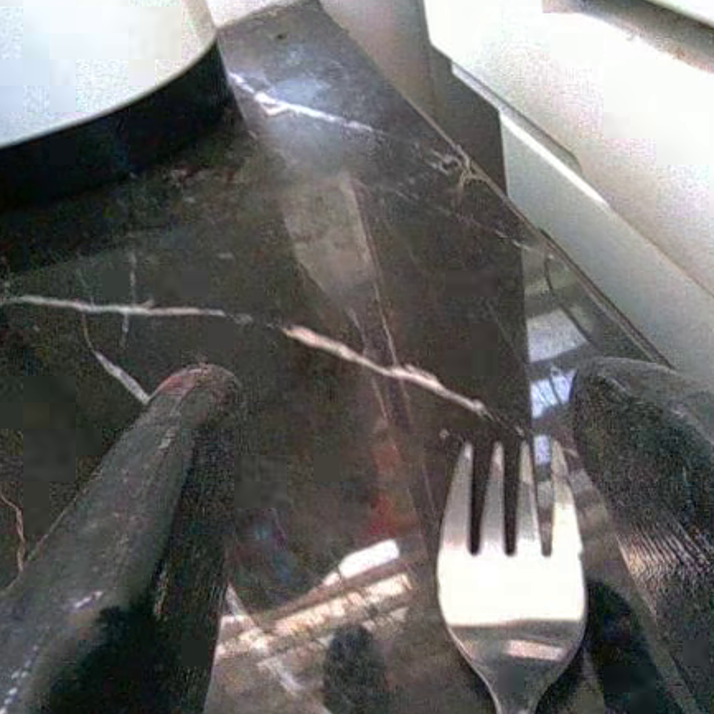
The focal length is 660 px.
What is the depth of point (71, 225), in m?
0.284
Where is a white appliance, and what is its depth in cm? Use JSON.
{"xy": [690, 159], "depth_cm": 19.1}
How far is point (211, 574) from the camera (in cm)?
7.6
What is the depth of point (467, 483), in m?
0.140
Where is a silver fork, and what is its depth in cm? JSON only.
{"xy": [513, 605], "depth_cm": 11.3}
